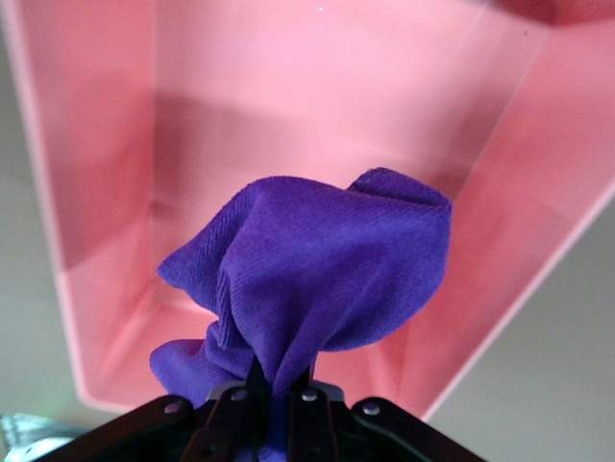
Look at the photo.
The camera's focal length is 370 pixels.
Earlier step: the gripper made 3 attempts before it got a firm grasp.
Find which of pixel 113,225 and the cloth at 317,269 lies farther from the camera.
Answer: Pixel 113,225 is further.
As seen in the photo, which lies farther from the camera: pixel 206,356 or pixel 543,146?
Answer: pixel 543,146
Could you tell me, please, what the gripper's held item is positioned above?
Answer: The pink bin
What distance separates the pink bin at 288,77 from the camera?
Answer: The pink bin at 288,77 sits about 8.8 in away.
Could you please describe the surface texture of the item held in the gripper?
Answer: Soft, with fine ribbed lines
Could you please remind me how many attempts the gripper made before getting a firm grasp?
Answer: 3 attempts
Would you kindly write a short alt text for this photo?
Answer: A black robot gripper holds a crumpled purple cloth over an empty-looking pink bin.
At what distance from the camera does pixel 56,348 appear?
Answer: About 15.5 in from the camera.
